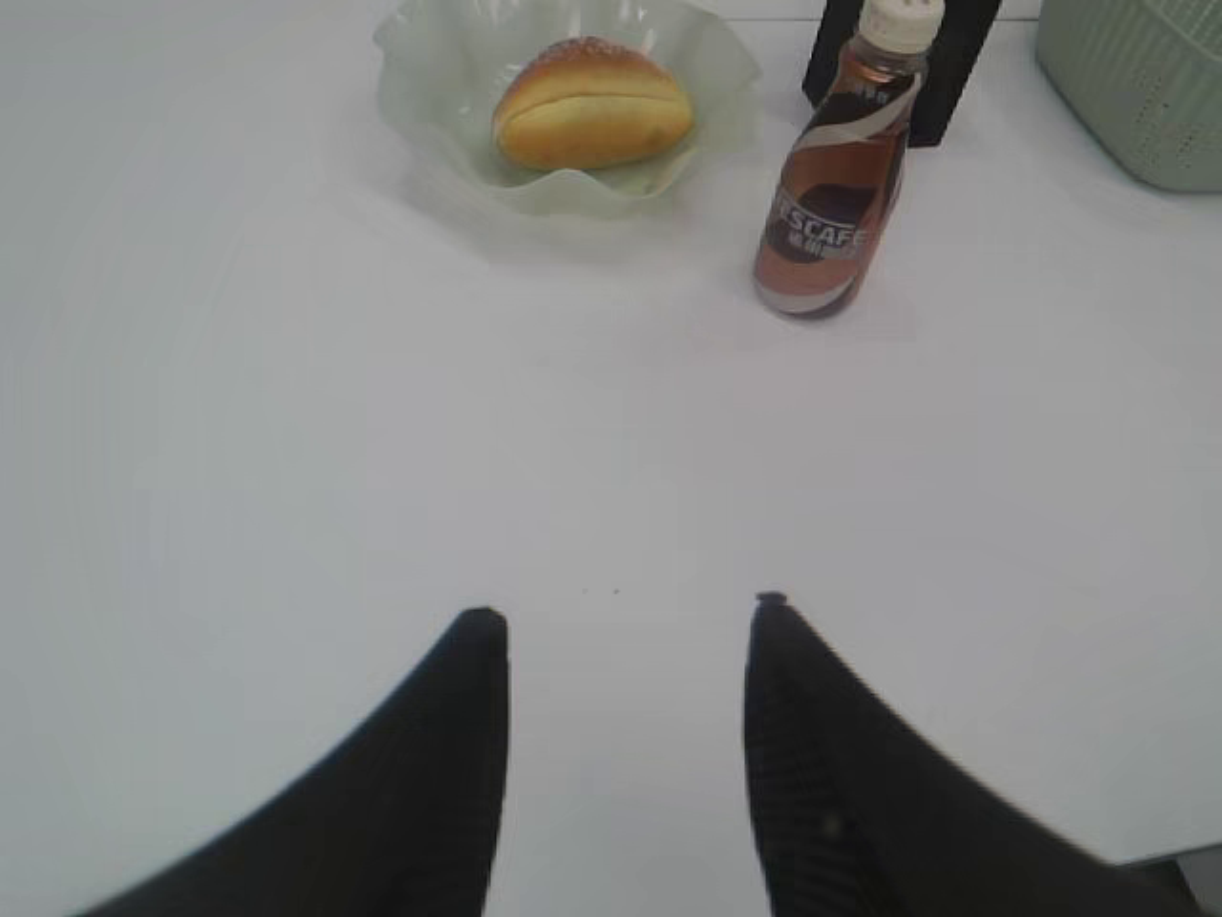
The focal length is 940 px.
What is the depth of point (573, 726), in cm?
34.6
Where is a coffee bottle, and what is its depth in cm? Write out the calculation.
Location: (842, 170)
Endpoints: (800, 137), (901, 168)
Size in pixels = √((901 - 800)² + (168 - 137)²) = 106 px
True size ≈ 4.6 cm
Depth = focal length · true size / size in pixels = 940 · 4.6 / 106 = 40.8 cm
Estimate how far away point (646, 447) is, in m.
0.431
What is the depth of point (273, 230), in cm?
49.3
